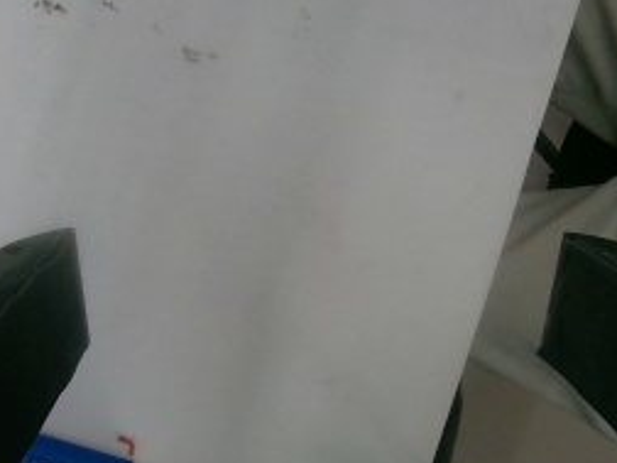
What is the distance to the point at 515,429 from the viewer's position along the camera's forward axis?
0.997 metres

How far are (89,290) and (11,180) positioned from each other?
6.4 cm

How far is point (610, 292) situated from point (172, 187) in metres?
0.197

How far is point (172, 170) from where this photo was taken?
24.4 cm

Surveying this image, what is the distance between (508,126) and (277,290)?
13.1cm

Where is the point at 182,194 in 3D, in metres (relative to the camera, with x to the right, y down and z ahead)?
(-0.060, -0.017, 0.245)

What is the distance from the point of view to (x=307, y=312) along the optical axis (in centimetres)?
25.3

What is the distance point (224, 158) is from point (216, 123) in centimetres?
1.6

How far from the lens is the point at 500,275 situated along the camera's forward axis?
39.4cm

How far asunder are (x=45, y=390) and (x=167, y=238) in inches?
6.67

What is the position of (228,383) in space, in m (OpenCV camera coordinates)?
(-0.039, 0.073, 0.253)

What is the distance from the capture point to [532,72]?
252mm

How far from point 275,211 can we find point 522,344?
0.244 meters

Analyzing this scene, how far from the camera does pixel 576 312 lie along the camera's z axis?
0.296ft

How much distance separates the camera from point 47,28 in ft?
0.772

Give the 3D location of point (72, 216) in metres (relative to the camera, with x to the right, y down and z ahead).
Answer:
(-0.112, -0.007, 0.243)

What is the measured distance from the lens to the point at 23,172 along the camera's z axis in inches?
9.43

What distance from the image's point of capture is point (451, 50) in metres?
0.249
